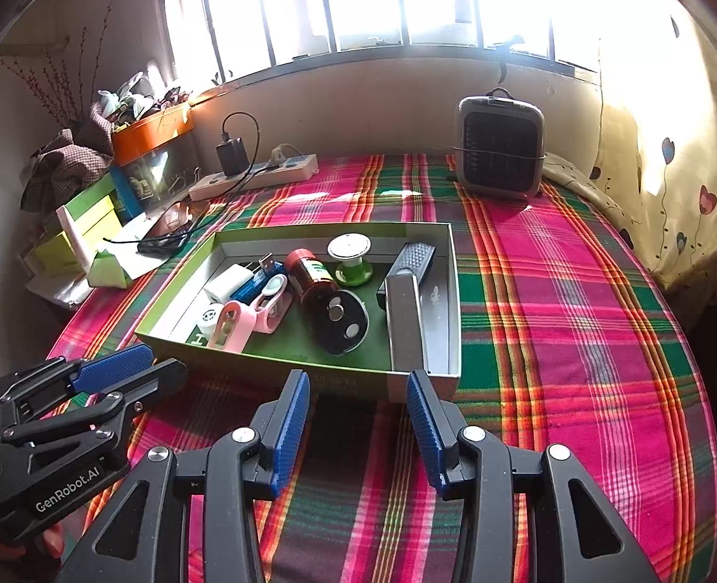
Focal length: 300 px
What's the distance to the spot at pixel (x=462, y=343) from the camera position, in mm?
Approximately 192 millimetres
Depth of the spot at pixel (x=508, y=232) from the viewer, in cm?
Approximately 28.6 centimetres
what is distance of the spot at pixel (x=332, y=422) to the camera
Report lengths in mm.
Approximately 162 millimetres
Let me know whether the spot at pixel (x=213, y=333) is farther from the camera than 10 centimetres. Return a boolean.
True
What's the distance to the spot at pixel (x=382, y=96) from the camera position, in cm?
Approximately 47.0 centimetres
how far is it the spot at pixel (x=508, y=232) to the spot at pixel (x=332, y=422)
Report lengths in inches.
Approximately 10.2 inches
